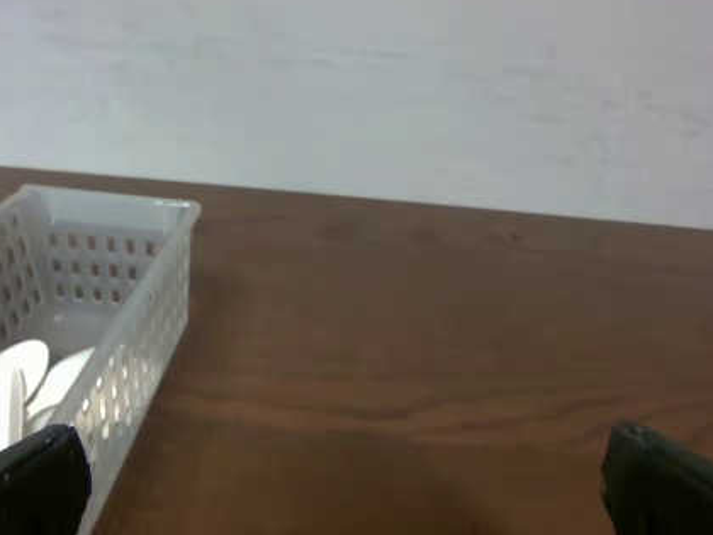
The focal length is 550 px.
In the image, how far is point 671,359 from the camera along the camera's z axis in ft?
1.40

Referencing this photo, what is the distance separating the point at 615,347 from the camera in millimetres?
430

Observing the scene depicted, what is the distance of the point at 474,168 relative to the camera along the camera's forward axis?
23.89 inches

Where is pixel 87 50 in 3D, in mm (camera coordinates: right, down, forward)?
(-267, -216, 532)

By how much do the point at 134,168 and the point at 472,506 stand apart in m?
0.49

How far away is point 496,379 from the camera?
382mm

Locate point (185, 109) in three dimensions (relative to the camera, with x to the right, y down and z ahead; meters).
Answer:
(-0.178, -0.164, 0.564)

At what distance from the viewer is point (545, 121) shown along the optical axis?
1.904ft

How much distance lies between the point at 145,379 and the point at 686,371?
1.244 feet

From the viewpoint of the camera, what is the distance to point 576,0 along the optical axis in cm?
52.1

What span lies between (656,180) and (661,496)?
62.0 centimetres

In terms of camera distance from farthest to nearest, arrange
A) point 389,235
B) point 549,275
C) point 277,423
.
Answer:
point 389,235, point 549,275, point 277,423

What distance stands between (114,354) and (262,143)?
38.1cm

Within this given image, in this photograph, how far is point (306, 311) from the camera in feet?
1.39

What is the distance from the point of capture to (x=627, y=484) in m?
0.09

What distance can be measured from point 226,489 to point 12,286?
197 mm

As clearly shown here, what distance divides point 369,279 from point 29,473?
1.309ft

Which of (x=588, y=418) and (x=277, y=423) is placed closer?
(x=277, y=423)

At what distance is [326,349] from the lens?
0.39 meters

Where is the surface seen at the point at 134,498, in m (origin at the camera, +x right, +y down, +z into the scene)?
(-0.111, 0.116, 0.271)

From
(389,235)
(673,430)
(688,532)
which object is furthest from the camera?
(389,235)

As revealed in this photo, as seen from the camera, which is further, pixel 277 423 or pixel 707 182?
pixel 707 182

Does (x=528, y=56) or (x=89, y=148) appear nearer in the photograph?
(x=528, y=56)
